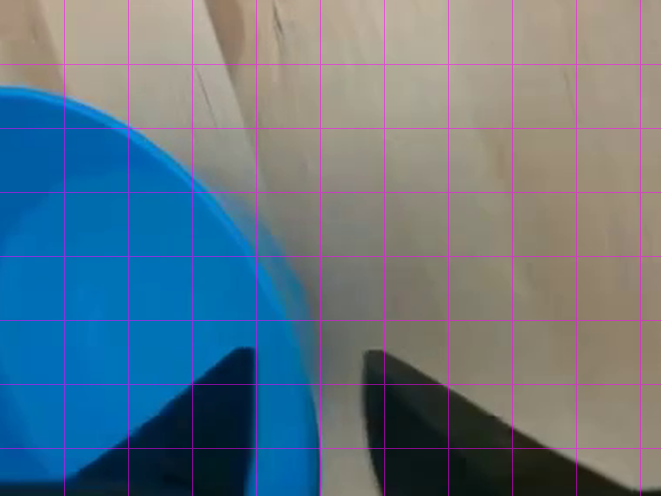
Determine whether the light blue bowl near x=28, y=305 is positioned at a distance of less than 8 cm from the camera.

No

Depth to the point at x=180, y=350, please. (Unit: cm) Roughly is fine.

14 cm or so.

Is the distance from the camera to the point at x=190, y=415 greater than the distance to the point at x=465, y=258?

No

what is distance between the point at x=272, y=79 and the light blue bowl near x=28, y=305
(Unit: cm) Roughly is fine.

It comes to 9 cm.

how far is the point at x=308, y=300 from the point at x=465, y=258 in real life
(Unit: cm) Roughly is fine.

It comes to 4 cm.

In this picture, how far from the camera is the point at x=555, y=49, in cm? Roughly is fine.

The depth is 11 cm.

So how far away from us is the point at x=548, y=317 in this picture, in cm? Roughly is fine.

The point at x=548, y=317 sits about 12 cm away.

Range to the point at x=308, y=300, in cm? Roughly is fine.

Roughly 13 cm from the viewpoint.

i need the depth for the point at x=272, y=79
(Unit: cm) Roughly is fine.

It's 13 cm away.

